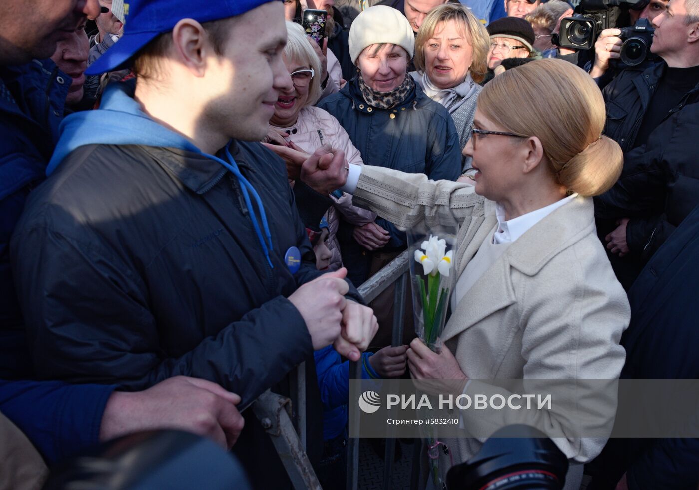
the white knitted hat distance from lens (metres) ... 2.14
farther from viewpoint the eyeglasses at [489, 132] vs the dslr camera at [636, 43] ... dslr camera
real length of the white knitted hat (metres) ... 0.19
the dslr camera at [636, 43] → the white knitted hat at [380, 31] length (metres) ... 0.87
